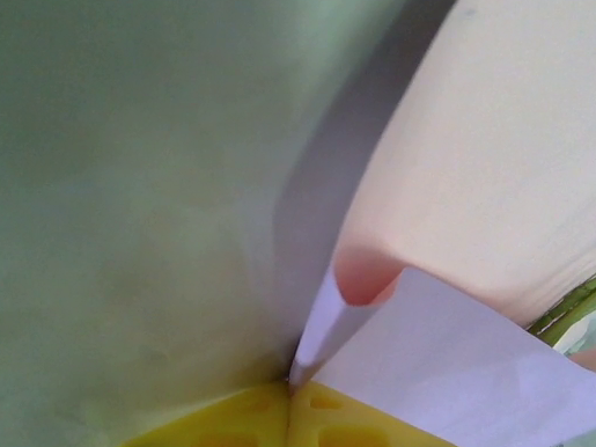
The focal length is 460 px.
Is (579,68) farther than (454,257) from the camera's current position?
No

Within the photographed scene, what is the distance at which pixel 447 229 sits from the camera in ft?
0.279

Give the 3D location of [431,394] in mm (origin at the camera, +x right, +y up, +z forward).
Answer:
(38, -48, 128)

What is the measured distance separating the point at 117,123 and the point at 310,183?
23mm

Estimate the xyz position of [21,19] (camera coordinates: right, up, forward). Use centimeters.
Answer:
(-1.6, 1.2, 2.5)

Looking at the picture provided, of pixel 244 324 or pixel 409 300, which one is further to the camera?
pixel 409 300

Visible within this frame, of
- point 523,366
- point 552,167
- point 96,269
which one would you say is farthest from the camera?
point 523,366

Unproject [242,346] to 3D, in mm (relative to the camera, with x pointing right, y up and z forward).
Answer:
(-9, -19, 69)

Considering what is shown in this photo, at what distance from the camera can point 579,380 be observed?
16.3 cm

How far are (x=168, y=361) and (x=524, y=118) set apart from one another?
0.063 m

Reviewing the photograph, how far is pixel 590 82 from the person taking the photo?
0.075 meters

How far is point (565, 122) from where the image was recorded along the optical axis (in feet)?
0.265

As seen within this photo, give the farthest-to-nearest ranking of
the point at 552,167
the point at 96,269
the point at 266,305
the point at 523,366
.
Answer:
the point at 523,366 > the point at 552,167 > the point at 266,305 > the point at 96,269

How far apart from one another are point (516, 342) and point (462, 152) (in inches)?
3.56

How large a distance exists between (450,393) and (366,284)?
73 mm

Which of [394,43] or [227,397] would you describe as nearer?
[394,43]

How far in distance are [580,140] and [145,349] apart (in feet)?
0.291

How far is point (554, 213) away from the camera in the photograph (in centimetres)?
11.9

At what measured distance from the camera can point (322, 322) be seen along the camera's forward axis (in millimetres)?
79

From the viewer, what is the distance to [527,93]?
0.213 ft

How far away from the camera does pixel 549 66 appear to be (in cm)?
6.4

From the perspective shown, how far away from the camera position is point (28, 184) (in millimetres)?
32

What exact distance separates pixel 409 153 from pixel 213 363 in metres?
0.041
